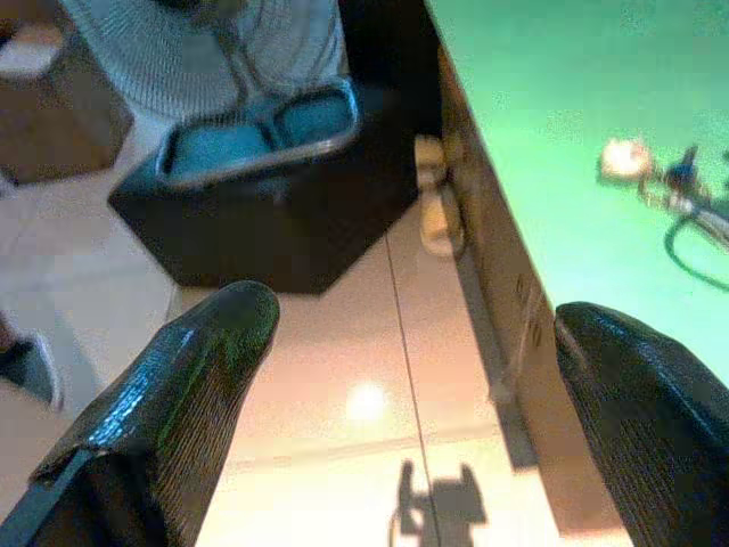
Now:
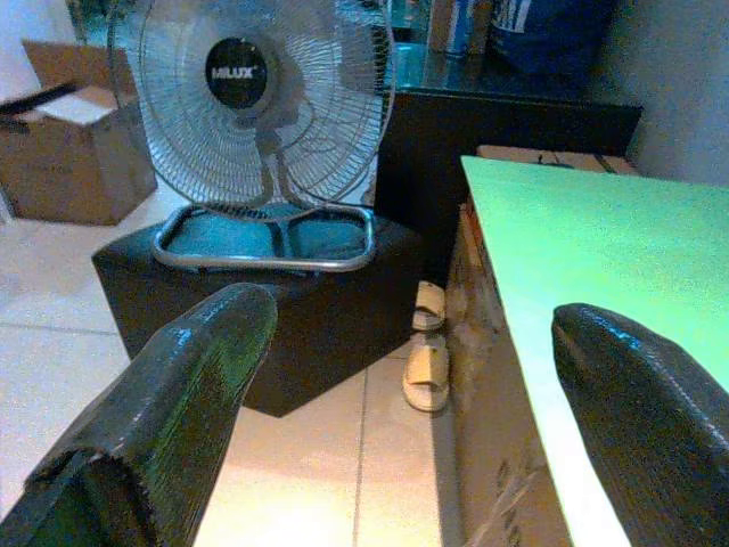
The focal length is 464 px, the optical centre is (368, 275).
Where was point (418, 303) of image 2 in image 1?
[418, 159]
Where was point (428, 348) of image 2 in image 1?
[438, 199]
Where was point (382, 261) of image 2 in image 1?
[371, 128]
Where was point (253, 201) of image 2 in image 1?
[232, 103]
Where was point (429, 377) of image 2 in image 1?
[445, 226]
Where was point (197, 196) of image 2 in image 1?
[179, 113]
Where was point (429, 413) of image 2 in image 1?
[452, 258]
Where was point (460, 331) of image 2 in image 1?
[462, 174]
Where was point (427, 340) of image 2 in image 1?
[435, 191]
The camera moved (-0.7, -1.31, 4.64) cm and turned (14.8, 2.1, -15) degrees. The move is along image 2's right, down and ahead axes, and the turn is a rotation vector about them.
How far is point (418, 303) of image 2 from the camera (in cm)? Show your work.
Match in image 1: (418, 159)
Lens distortion: small
Without the rotation = (418, 159) rotated by (-14.8, -2.1, 15) degrees = (412, 294)
Parallax in y = 294 - 303 = -9 px, too small to triangulate
Depth by eye ≈ 99.7 cm
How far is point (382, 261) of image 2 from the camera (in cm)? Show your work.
Match in image 1: (371, 128)
Lens distortion: small
Without the rotation = (371, 128) rotated by (-14.8, -2.1, 15) degrees = (375, 255)
Parallax in x = 375 - 382 = -7 px, too small to triangulate
Depth by eye ≈ 80.2 cm
